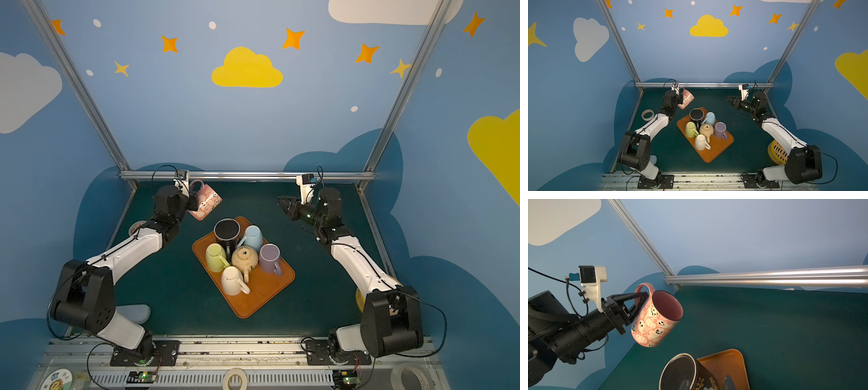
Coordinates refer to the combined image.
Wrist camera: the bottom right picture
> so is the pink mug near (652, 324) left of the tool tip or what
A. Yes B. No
A.
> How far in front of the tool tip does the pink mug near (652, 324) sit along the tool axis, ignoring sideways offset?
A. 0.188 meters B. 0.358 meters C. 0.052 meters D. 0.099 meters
A.
